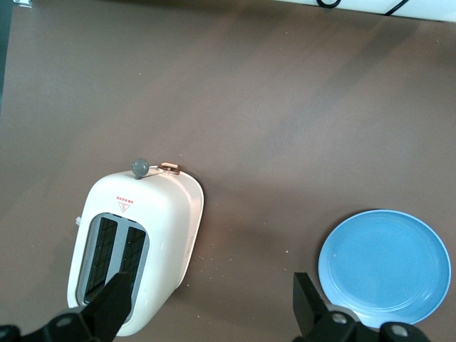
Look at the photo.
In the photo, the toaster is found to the left of the gripper.
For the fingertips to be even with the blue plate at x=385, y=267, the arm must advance 11.4 in.
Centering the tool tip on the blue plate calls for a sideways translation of 10.7 in right.
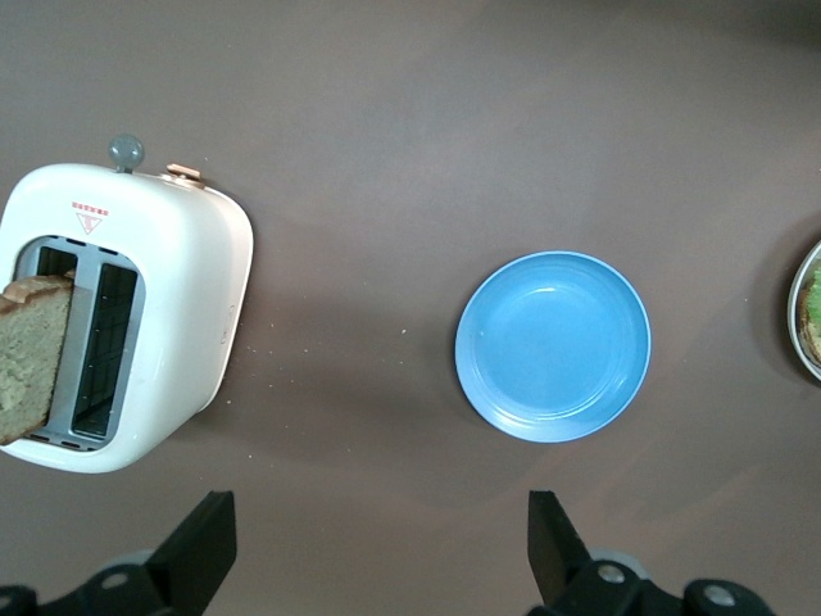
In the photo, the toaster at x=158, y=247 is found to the left of the gripper.
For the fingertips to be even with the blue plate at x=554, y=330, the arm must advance 14.1 in.
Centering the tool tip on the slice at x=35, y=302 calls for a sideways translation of 9.1 in left.
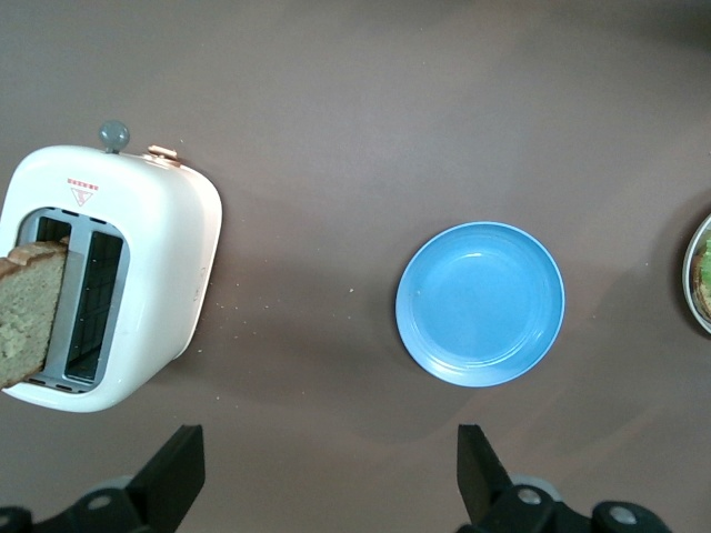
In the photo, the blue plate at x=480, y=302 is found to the right of the gripper.
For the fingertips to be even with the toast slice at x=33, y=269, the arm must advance 6.1 in.
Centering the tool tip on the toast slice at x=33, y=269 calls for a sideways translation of 9.1 in left.
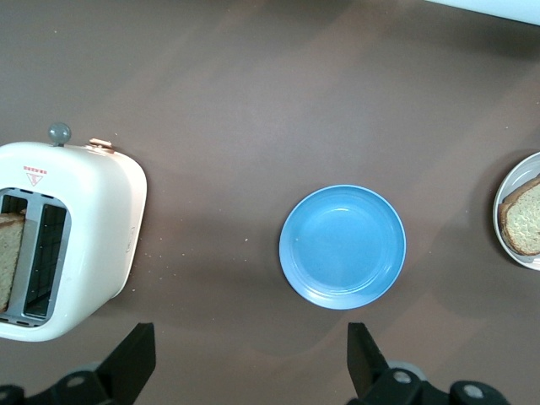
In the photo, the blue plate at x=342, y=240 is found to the right of the gripper.
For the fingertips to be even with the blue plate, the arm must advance 14.4 in.
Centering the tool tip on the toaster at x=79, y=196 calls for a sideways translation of 7.8 in left.
